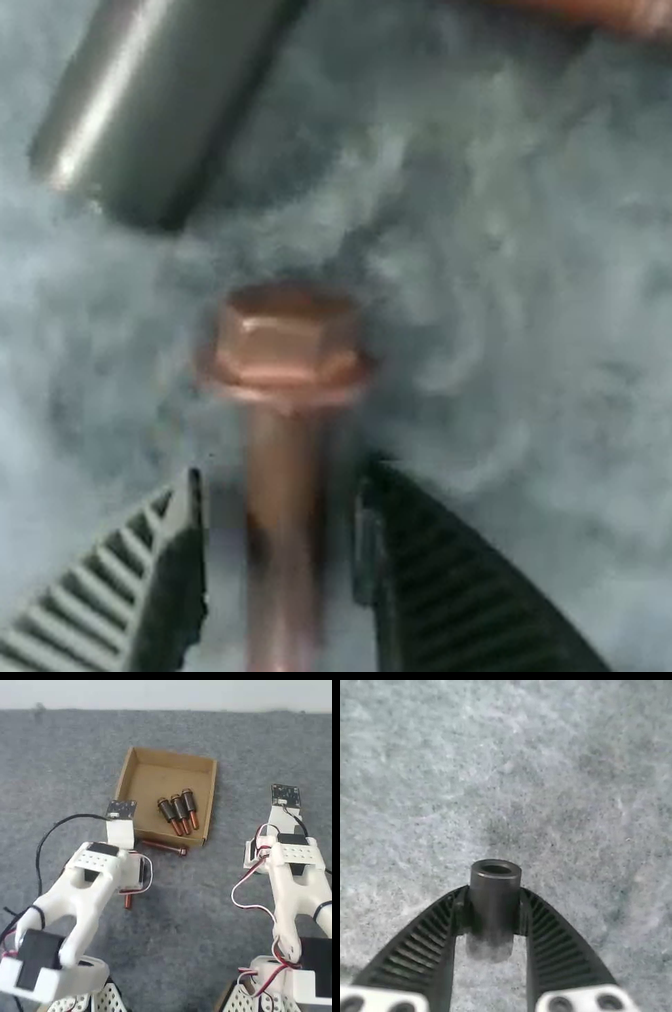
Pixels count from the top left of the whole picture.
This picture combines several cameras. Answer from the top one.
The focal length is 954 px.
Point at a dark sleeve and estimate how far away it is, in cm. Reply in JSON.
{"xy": [173, 66], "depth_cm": 9.0}
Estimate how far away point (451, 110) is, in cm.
10.4
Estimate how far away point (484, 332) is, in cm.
11.3
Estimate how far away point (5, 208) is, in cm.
10.5
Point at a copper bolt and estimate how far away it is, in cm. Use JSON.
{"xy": [286, 339], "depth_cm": 10.5}
